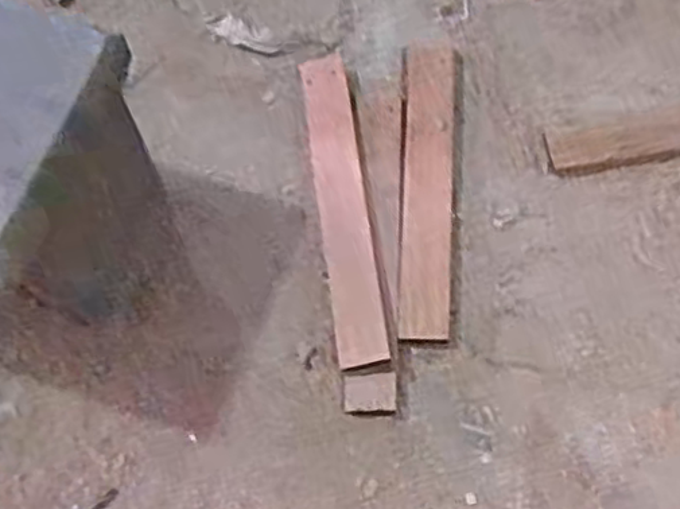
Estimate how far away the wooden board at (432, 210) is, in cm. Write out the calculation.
Edges: (432, 45), (423, 341)
Physical span ≈ 22.1 cm
Span in pixels = √((432 − 423)² + (341 − 45)²) = 296 px
Focal length ≈ 870 px
Depth = focal length × physical span / span in pixels = 870 × 22.1 / 296 = 65.0 cm
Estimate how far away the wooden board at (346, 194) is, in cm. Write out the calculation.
Edges: (316, 58), (366, 367)
Physical span ≈ 22.9 cm
Span in pixels = √((366 − 316)² + (367 − 58)²) = 313 px
Depth = focal length × physical span / span in pixels = 870 × 22.9 / 313 = 63.7 cm
